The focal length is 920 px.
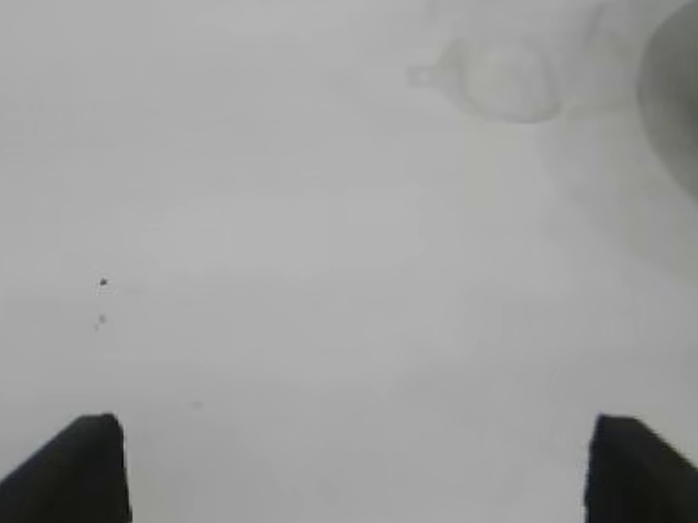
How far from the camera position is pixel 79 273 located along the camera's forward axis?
0.40 m

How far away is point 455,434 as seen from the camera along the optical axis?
1.197 feet

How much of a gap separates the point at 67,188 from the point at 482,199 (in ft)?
0.63

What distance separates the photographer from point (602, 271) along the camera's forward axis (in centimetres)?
41.3

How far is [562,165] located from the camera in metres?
0.45

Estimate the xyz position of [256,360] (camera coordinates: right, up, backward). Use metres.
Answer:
(-0.038, -0.041, -0.381)

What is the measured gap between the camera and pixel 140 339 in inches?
15.18

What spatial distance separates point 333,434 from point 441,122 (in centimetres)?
17.7

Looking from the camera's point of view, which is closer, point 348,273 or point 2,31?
point 348,273

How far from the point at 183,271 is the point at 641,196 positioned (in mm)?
217

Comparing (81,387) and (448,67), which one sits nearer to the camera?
(81,387)

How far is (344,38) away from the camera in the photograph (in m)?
0.49

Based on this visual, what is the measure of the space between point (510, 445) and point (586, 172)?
0.494 feet

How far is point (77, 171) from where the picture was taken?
0.44 m

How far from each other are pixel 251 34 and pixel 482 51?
0.406 ft

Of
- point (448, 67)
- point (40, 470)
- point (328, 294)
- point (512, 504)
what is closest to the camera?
point (40, 470)

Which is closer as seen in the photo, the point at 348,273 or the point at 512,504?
the point at 512,504

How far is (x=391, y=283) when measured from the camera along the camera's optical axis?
405 mm

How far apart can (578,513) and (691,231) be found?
0.500 ft

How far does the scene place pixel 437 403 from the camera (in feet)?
1.22

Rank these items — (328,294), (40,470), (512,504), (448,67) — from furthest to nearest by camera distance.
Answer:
(448,67)
(328,294)
(512,504)
(40,470)

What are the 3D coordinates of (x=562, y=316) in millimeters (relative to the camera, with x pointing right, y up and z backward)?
(92, -24, -398)

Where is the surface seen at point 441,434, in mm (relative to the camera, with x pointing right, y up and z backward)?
(36, -68, -365)
